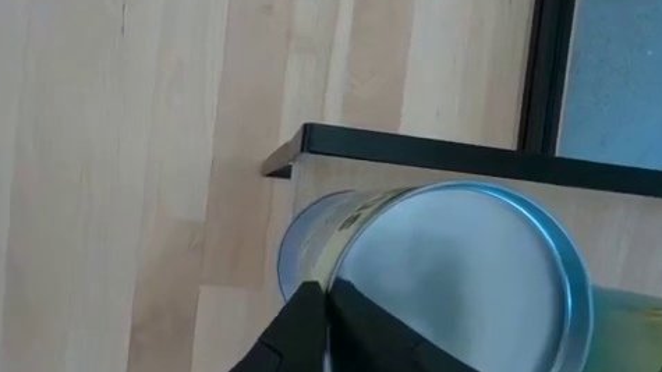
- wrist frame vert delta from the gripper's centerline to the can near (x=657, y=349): 0.8 inches down
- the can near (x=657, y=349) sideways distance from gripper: 3.9 inches right
